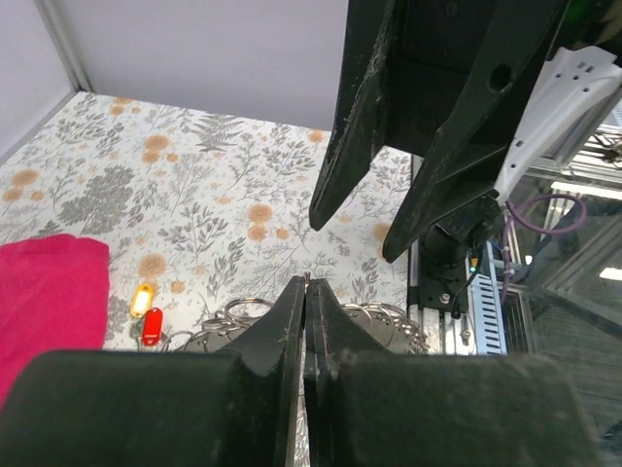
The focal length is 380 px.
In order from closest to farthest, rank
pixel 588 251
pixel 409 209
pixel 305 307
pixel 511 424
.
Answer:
1. pixel 511 424
2. pixel 305 307
3. pixel 409 209
4. pixel 588 251

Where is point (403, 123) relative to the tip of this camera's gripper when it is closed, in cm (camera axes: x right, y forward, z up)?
(5.2, 5.3, 8.1)

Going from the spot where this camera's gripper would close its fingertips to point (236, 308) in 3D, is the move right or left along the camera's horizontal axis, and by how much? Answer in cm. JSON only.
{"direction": "left", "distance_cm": 9.9}

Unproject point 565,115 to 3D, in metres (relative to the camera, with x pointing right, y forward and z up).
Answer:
(0.283, 0.420, 0.138)

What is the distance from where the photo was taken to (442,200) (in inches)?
6.99

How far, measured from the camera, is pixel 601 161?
2.517 feet

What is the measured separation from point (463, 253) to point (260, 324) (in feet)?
1.649

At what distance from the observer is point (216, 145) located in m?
0.712

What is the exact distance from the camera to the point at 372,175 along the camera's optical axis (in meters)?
0.691

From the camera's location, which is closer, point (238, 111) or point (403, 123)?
point (403, 123)

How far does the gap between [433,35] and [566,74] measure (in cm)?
35.4

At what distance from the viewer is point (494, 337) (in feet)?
1.669

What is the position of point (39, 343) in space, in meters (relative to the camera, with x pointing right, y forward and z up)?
(-0.326, 0.445, -0.125)

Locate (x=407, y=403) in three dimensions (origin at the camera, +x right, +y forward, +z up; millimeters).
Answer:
(8, 31, -13)

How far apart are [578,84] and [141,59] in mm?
761

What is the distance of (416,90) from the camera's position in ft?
0.614

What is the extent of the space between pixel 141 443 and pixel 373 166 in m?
0.704

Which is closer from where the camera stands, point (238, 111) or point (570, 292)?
point (570, 292)

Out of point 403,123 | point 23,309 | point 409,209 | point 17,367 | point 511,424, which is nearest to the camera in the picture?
point 511,424

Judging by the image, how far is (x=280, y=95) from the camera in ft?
2.540

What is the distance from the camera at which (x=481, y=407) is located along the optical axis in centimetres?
3.0

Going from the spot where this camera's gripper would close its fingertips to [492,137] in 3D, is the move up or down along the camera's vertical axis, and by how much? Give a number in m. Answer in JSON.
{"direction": "up", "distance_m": 0.065}

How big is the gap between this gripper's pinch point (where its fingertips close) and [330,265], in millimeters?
416

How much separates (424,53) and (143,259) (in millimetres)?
492

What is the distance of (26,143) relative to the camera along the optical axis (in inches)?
26.90

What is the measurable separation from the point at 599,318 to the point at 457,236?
26.2cm
